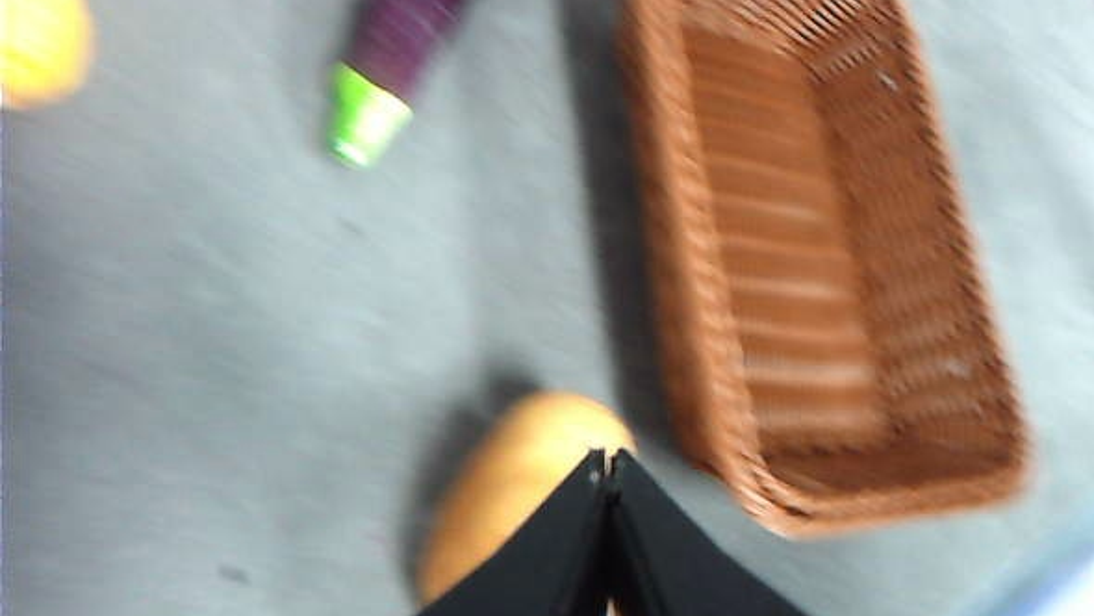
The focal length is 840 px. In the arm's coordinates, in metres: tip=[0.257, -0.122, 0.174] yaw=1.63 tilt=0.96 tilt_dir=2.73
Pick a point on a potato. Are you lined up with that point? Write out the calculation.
Potato: pixel (510, 483)
Spot straight below the gripper: (314, 603)
Offset right in the picture ≈ 0.042 m
Offset up in the picture ≈ 0.033 m
Picture right, in the arm's axes = (cos(yaw), sin(yaw)) = (cos(1.63), sin(1.63)) = (-0.059, 0.998)
Picture up, in the arm's axes = (-sin(yaw), cos(yaw)) = (-0.998, -0.059)
Move = offset right × picture right + offset up × picture up = 0.042 × (-0.059, 0.998) + 0.033 × (-0.998, -0.059) = (-0.035, 0.040) m
Target = tip + move = (0.257, -0.122) + (-0.035, 0.040) = (0.222, -0.082) m
Distance to move = √((-0.035)² + 0.040²) = 0.053 m
Lined up (within 0.02 m)? 0.053 ≥ 0.02, so no
